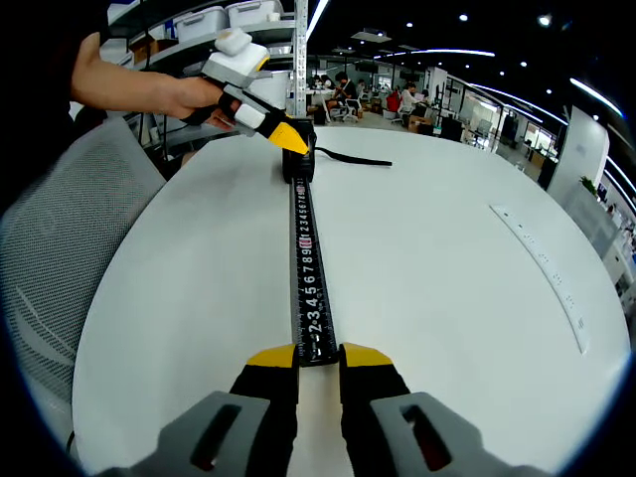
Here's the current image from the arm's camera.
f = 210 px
Question: If I drew a straight line from the strap at column 353, row 158 to the spot at column 233, row 304, how long would it be? No need to be exact.
Answer: 303 millimeters.

Question: Could you estimate how far the case at column 299, row 160 is from the camera? No need to be exact.
Answer: 263 millimeters.

Question: Given the blade at column 306, row 269 and the spot at column 375, row 72, return the one farther from the camera.
Answer: The spot at column 375, row 72.

Question: Depth reading at the spot at column 450, row 274? No need to be exact.
Answer: 171 millimeters.

Question: Measure the straight-line distance from the spot at column 321, row 303 to the blade at column 306, row 269. No need to be exact.
Answer: 32 millimeters.

